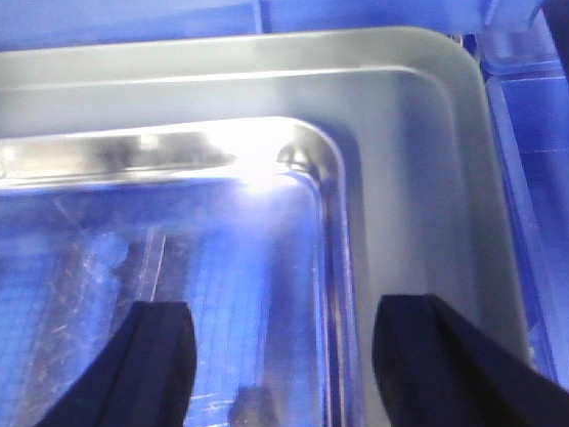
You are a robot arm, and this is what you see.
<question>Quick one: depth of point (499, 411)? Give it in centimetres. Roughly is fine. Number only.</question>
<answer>7</answer>
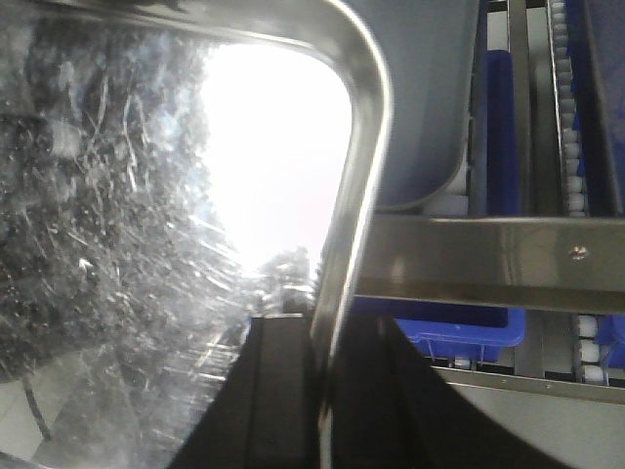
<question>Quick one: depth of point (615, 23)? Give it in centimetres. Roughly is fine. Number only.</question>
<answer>29</answer>
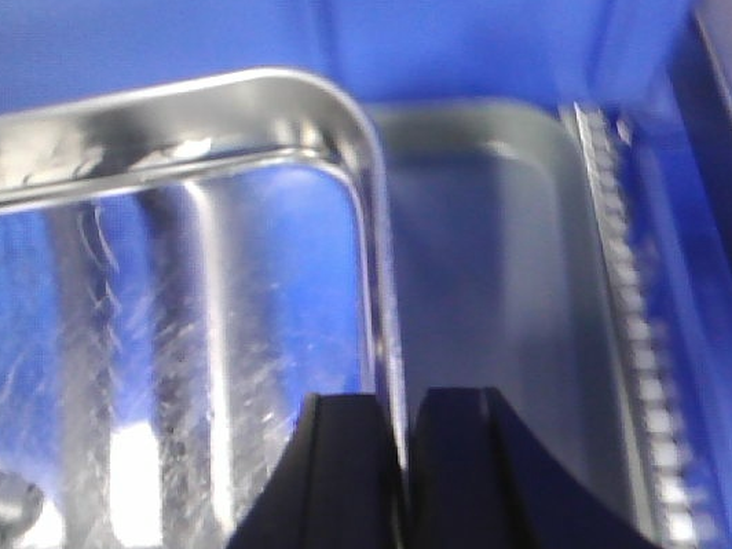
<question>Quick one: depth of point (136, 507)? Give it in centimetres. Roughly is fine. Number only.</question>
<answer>19</answer>
